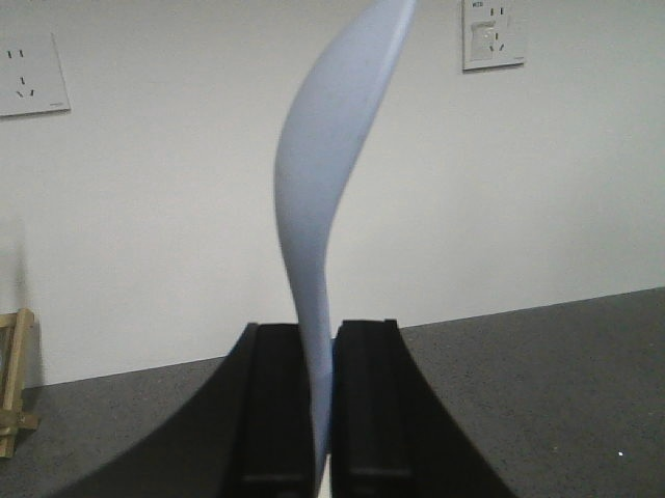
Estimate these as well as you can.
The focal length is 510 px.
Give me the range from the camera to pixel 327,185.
0.088m
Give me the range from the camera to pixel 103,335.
0.694m
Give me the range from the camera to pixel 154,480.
0.064m
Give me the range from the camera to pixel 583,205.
0.754m
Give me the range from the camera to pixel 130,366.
0.713m
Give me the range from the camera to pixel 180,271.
0.686m
